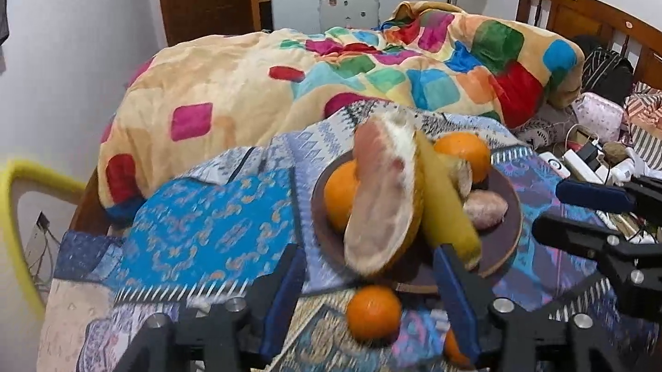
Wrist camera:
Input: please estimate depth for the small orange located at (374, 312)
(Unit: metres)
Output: 0.17 metres, roughly.
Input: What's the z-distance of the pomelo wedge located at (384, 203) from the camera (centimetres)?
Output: About 18 centimetres from the camera.
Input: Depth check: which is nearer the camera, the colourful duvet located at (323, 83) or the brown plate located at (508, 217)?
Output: It looks like the brown plate is nearer.
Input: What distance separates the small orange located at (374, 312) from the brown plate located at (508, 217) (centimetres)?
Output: About 15 centimetres.
